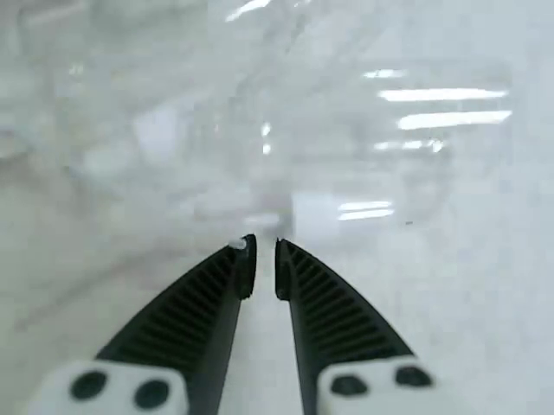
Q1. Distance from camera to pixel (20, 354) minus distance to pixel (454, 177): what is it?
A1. Depth difference is -0.028 m.

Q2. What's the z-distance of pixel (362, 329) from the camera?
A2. The depth is 0.094 m.

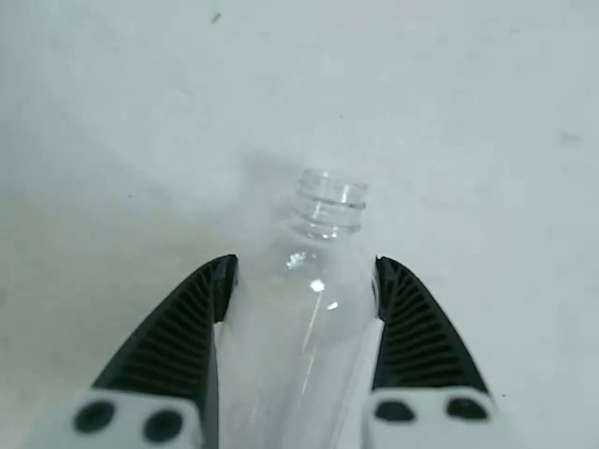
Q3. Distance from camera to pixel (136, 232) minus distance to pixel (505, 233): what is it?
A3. Depth difference is -0.021 m.

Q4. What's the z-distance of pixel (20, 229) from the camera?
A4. The depth is 0.123 m.

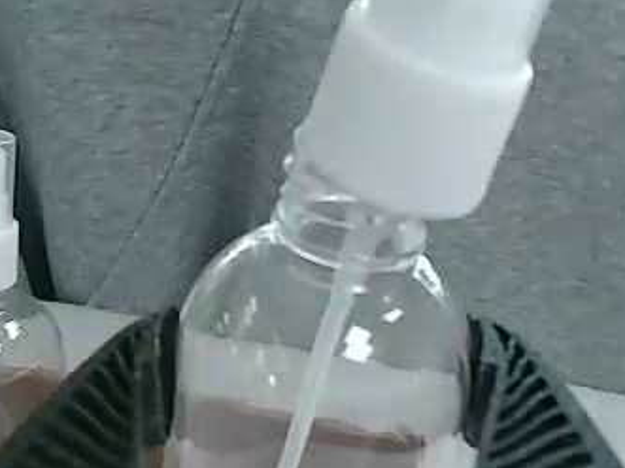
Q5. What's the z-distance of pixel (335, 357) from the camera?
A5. The depth is 0.117 m.

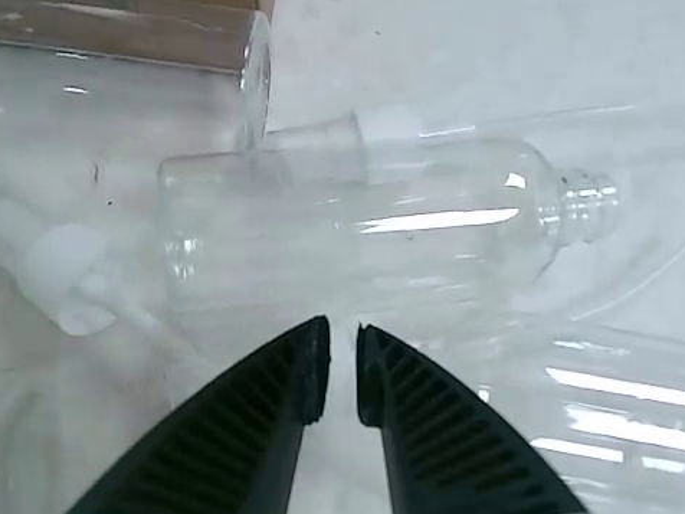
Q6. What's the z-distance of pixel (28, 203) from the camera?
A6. The depth is 0.184 m.

